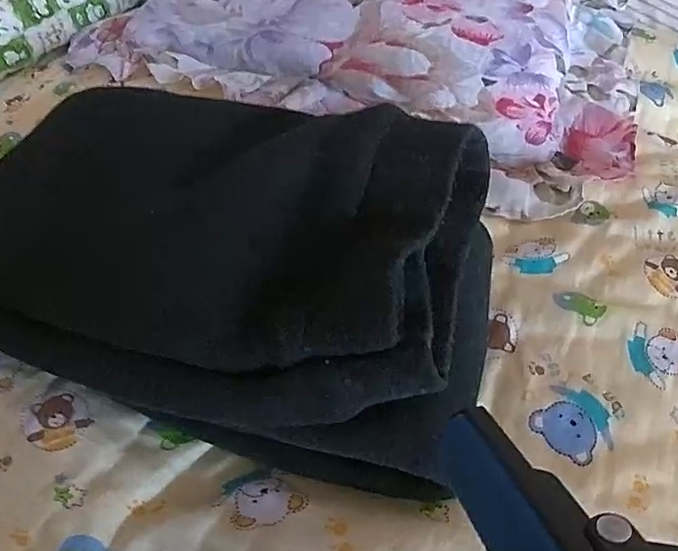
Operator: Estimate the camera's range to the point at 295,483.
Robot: about 7.3 in
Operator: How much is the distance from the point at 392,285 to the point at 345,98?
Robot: about 8.9 in
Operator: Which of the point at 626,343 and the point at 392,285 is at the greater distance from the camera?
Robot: the point at 626,343
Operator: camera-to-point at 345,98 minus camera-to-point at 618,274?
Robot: about 4.1 in
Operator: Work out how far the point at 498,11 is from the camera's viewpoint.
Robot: about 12.9 in
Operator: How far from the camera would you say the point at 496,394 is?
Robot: about 8.1 in
